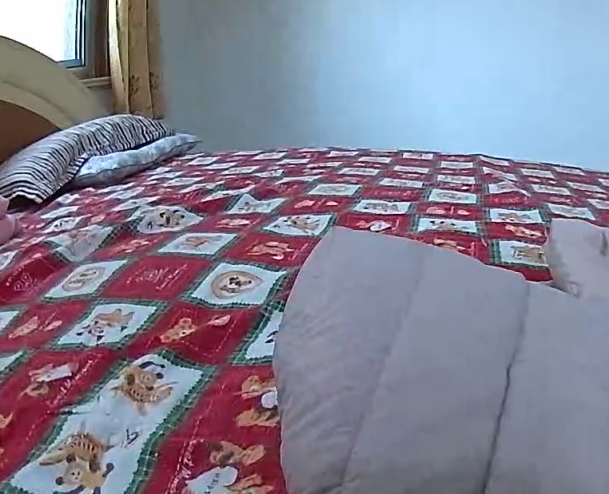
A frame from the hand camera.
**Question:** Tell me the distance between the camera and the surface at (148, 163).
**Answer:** 1.33 meters

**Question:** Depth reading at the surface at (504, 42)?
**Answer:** 1.94 meters

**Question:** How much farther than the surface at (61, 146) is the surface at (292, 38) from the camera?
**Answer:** 1.03 meters

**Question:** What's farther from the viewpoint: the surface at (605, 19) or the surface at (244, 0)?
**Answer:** the surface at (244, 0)

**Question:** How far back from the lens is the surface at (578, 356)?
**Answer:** 0.17 meters

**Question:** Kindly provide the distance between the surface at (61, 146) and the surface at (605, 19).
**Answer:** 2.12 meters

